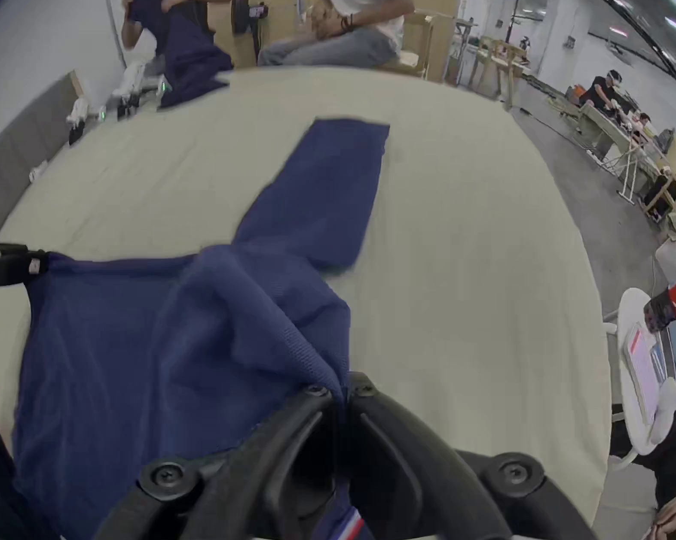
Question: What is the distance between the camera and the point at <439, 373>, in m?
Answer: In camera coordinates, the point at <439, 373> has a depth of 0.16 m.

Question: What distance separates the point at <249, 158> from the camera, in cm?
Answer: The z-distance from the camera to the point at <249, 158> is 29 cm.

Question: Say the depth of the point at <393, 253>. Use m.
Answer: The camera is separated from the point at <393, 253> by 0.22 m.

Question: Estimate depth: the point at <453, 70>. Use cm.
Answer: The estimated depth of the point at <453, 70> from the camera is 212 cm.

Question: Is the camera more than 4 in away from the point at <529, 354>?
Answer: Yes

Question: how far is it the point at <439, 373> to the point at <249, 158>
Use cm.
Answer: A string stretched from the point at <439, 373> to the point at <249, 158> would measure 33 cm.

